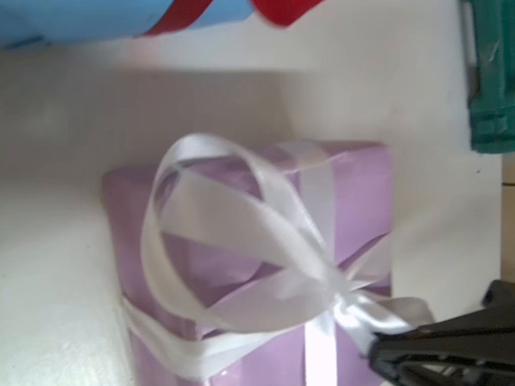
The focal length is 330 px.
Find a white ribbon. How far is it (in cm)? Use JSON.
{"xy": [276, 228], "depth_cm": 12.6}
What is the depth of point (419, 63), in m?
0.33
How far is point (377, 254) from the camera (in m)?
0.18
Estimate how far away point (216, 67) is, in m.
0.20
